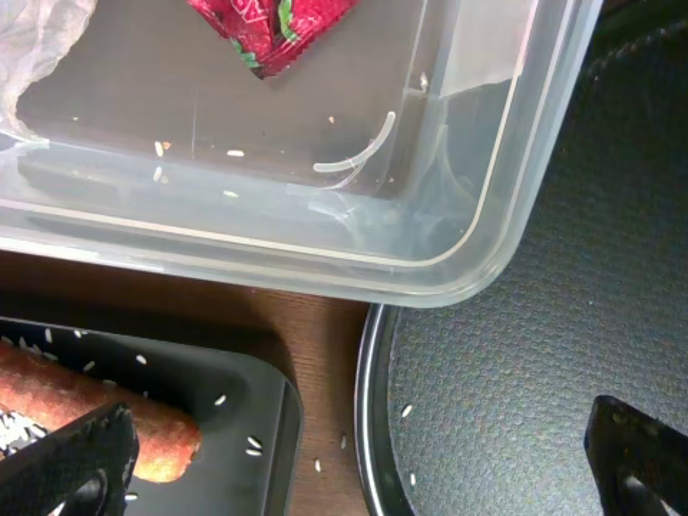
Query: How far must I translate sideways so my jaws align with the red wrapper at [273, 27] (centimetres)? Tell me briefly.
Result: Approximately 3.2 centimeters to the left.
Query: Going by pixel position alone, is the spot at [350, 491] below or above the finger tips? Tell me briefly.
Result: The spot at [350, 491] appears below the finger tips in the picture.
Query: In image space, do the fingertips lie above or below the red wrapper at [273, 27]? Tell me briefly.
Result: In the image, the fingertips are below the red wrapper at [273, 27].
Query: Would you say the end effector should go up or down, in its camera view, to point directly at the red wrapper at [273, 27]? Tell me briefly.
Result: Up in the wrist-cam view.
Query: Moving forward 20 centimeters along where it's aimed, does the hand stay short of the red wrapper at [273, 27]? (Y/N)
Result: N
